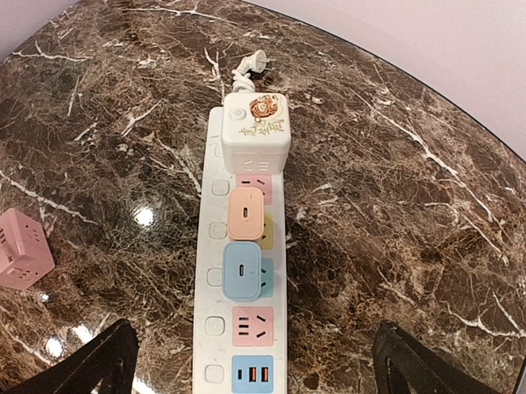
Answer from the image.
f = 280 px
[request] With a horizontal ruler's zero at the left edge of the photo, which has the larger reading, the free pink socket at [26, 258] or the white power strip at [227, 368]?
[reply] The white power strip.
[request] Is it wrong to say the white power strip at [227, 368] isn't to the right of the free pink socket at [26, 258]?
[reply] Yes.
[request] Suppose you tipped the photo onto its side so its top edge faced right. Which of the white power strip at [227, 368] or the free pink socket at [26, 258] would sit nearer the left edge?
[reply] The white power strip.
